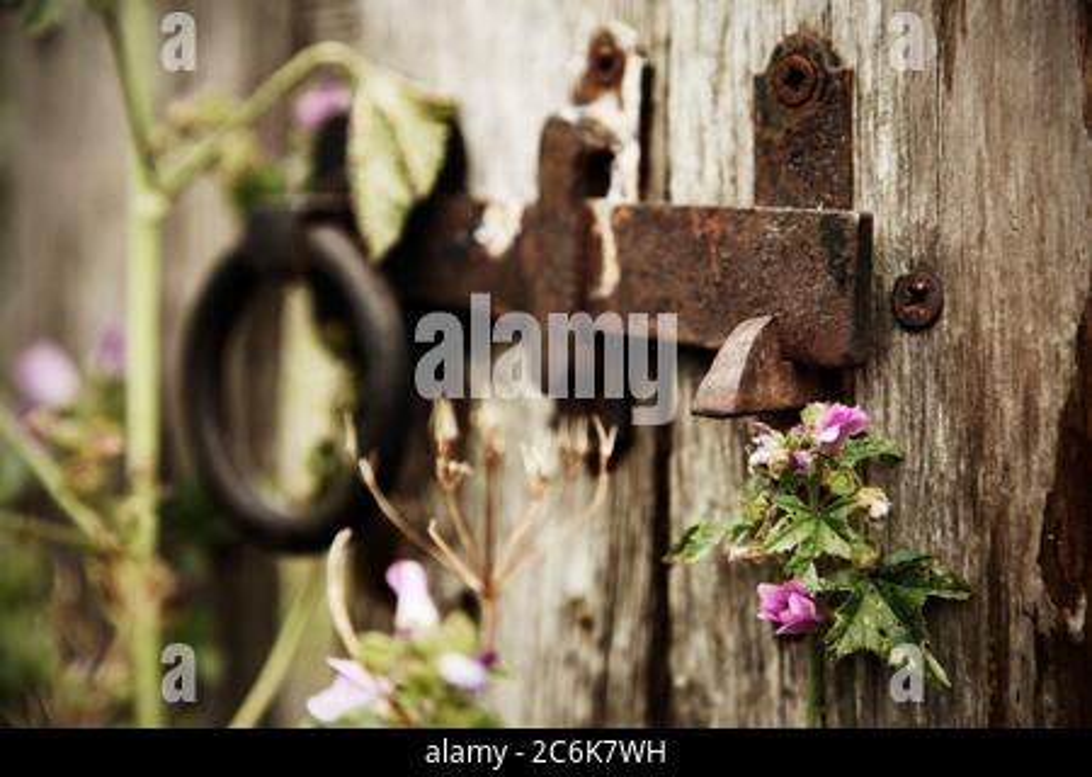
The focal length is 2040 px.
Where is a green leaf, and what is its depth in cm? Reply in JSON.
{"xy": [394, 154], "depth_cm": 55.5}
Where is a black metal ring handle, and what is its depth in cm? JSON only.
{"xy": [367, 353], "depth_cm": 56.4}
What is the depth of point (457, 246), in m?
0.564
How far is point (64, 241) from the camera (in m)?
0.810
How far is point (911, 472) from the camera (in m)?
0.468
